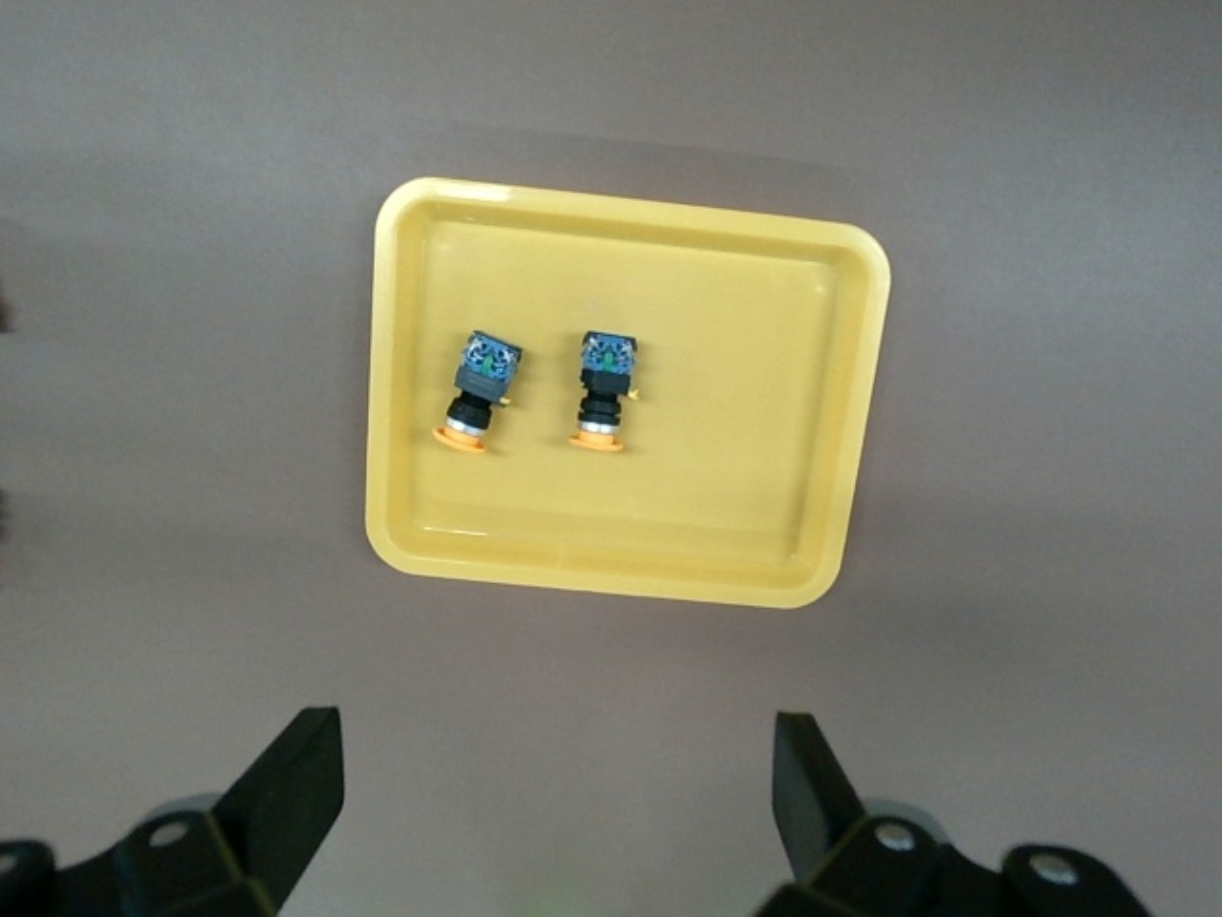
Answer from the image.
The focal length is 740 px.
Quick check: the yellow tray wider than 700 mm? (Y/N) N
